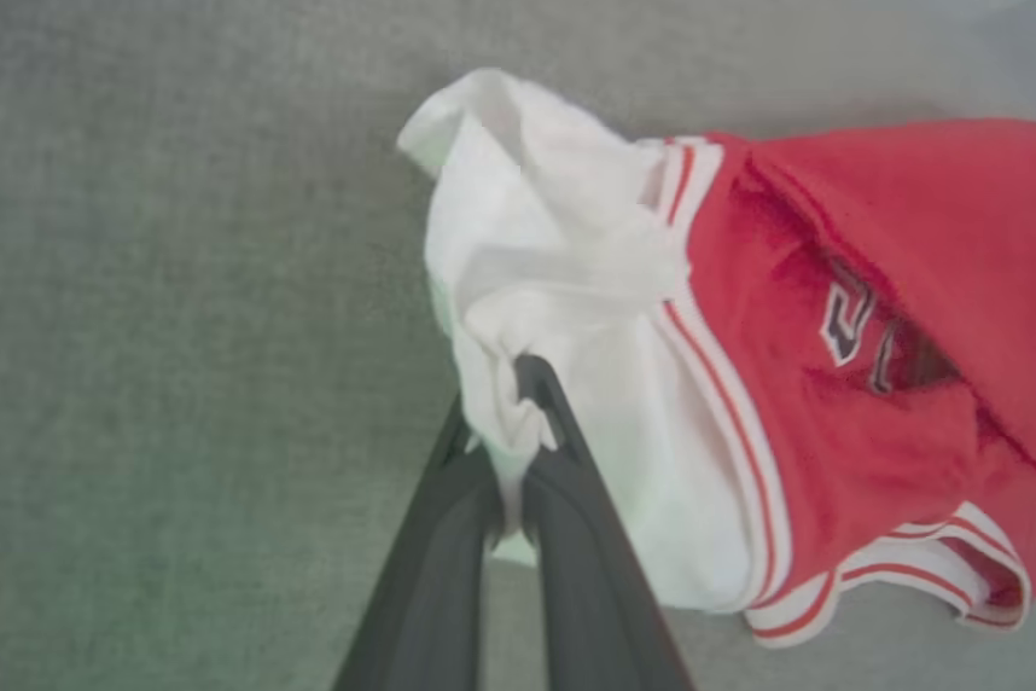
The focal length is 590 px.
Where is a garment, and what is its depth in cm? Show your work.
Location: (850, 319)
Opposite edges: (764, 643), (811, 137)
Size in the image = √((811 − 764)² + (643 − 137)²) = 508 px
Real size ≈ 16.1 cm
Depth = focal length × real size / size in the image = 590 × 16.1 / 508 = 18.7 cm
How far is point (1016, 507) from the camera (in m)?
0.259
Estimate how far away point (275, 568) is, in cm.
11.8
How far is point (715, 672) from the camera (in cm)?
18.3
